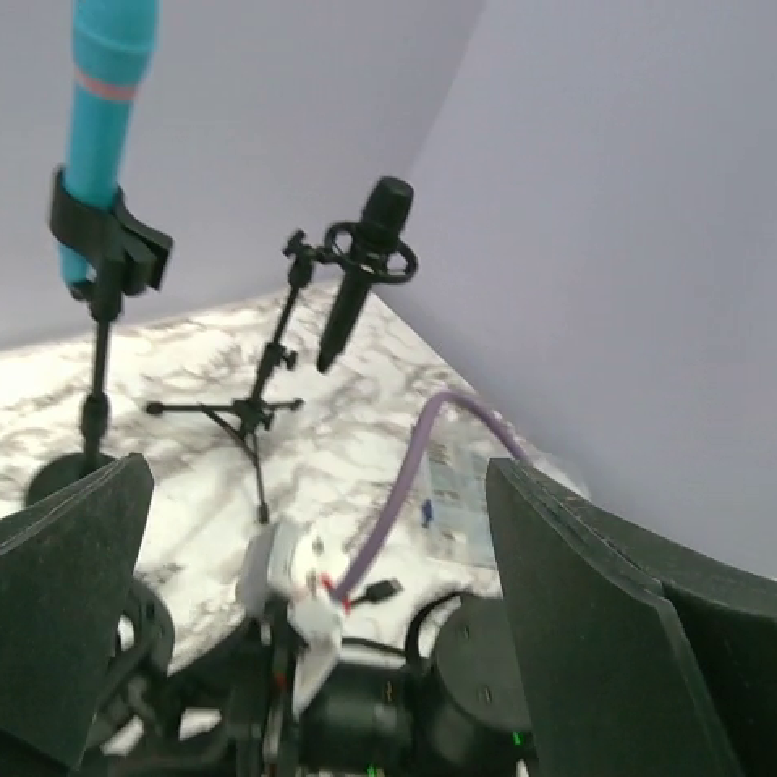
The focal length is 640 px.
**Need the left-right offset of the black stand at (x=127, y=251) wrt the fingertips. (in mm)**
Left: 138 mm.

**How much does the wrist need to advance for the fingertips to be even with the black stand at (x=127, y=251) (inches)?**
About 10.0 in.

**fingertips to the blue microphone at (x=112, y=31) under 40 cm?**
Yes.

